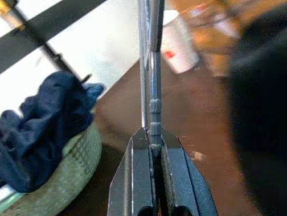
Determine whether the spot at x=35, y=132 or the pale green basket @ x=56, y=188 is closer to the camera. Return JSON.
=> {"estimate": "spot at x=35, y=132"}
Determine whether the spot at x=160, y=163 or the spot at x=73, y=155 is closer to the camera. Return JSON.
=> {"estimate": "spot at x=160, y=163"}
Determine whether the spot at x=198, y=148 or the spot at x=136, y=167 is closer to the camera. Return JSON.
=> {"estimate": "spot at x=136, y=167"}
